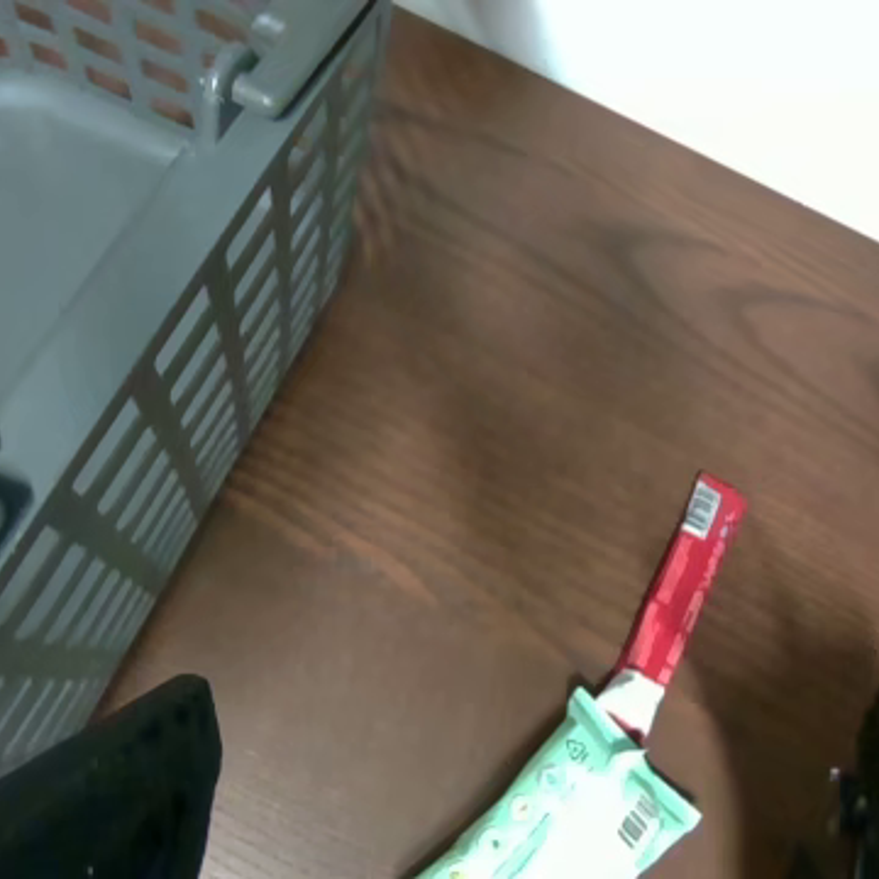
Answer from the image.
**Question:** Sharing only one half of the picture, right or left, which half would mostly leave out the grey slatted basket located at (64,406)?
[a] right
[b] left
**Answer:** a

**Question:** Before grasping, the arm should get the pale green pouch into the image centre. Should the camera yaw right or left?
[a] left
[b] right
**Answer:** b

